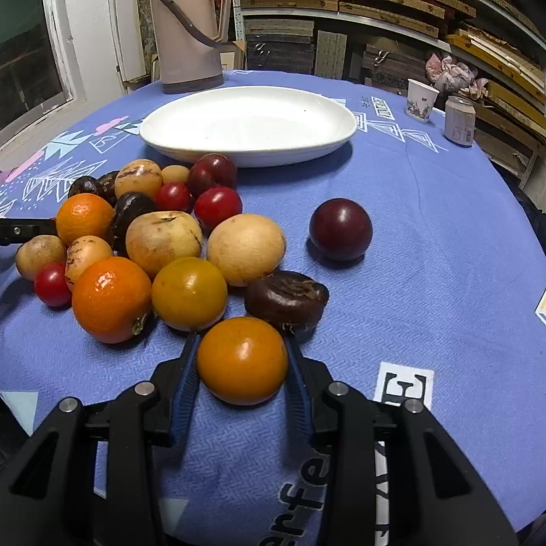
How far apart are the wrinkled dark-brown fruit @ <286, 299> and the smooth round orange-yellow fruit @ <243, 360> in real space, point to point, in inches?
About 1.3in apart.
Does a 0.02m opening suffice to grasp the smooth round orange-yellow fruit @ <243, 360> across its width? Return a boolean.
false
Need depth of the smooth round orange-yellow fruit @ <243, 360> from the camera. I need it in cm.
Its depth is about 9.2cm.
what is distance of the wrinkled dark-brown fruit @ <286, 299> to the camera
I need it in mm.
It's 109mm away.
